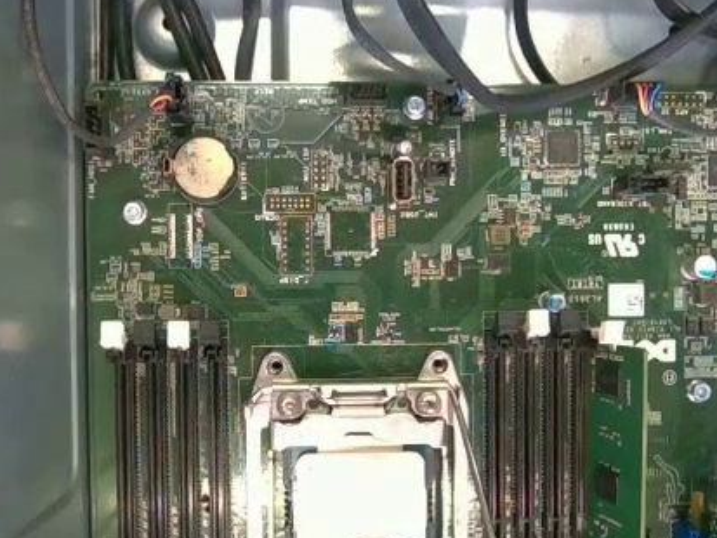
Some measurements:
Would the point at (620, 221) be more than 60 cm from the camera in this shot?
no
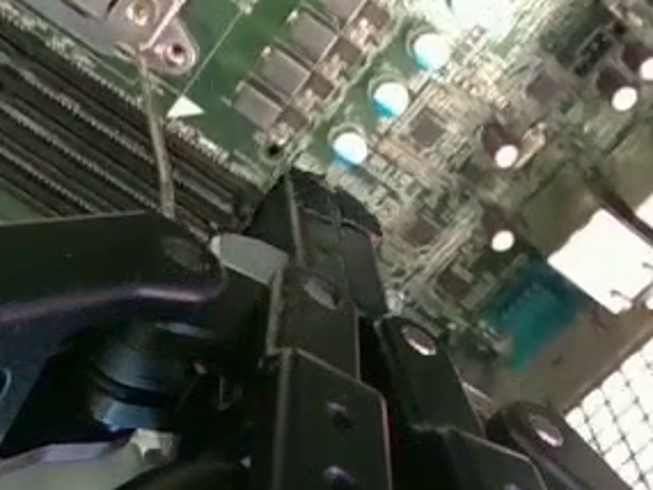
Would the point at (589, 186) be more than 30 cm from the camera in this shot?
no
